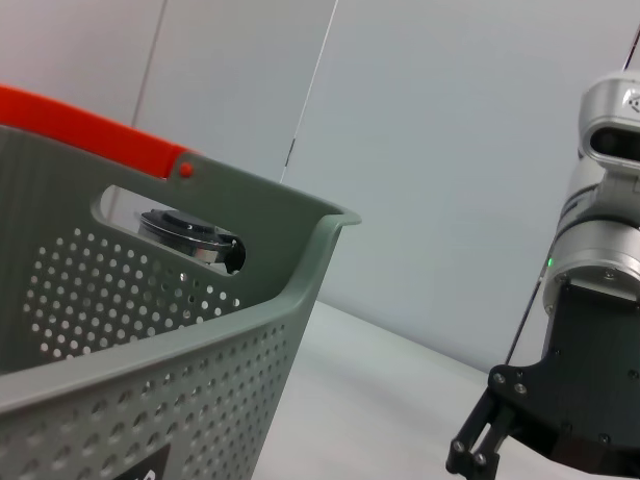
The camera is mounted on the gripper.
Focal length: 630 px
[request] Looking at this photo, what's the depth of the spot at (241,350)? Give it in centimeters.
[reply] Depth: 24.6 cm.
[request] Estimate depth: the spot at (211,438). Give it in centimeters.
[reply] Maybe 24.7 cm.
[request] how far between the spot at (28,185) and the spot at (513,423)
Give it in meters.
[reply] 0.322 m
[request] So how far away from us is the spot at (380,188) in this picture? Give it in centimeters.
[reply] The spot at (380,188) sits about 85.5 cm away.
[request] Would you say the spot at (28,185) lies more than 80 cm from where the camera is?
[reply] No
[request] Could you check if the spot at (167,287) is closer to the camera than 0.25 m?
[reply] No
